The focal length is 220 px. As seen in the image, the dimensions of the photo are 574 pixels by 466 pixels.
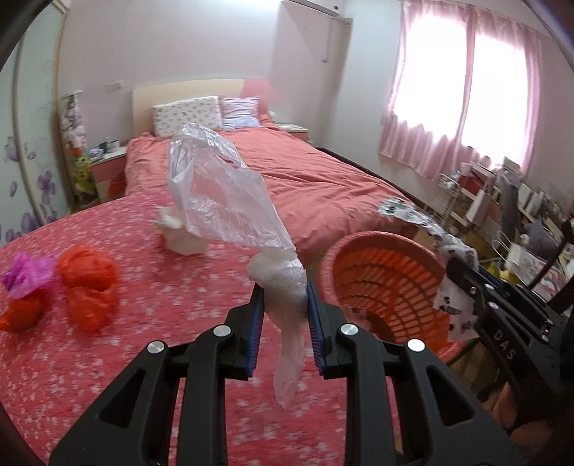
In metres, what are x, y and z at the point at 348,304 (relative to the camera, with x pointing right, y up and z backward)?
(0.146, -0.166, -0.488)

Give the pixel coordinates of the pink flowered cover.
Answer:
[108,358]

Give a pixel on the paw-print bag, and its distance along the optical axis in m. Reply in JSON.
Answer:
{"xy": [416, 218], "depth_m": 0.167}

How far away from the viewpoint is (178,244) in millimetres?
277

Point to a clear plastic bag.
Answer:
[219, 190]

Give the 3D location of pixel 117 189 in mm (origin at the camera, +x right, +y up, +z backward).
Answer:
(-1464, 384, -1475)

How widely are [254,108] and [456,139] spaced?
212.0 cm

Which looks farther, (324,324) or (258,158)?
(258,158)

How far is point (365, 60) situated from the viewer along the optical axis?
203.8 centimetres

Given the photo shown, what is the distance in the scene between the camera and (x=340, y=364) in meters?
0.062

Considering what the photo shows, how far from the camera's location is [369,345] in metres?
0.064

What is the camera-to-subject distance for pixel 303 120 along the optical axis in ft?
8.902

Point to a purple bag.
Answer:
(25, 274)

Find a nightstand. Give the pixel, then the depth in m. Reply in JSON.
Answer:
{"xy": [108, 165], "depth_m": 1.396}

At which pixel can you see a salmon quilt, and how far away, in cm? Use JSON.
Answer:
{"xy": [316, 179], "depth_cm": 118.8}

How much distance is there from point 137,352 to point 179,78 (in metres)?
2.389

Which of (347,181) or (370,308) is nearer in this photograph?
(370,308)

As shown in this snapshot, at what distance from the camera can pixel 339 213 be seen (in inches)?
34.30

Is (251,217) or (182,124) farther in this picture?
(182,124)

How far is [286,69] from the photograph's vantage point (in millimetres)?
2143

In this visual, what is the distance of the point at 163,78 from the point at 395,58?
254.4 cm

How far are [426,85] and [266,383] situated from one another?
2668 millimetres

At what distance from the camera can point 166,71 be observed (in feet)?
4.868
